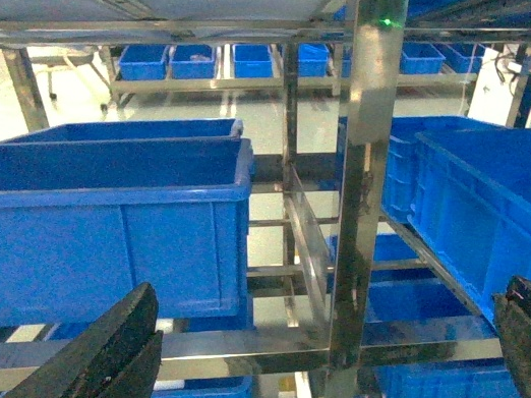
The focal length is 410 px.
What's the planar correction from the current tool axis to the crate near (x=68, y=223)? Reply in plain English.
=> Move 25.5 cm to the left and 17.6 cm down.
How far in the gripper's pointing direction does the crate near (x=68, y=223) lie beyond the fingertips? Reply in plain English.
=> Roughly 30.5 cm ahead of the tips.
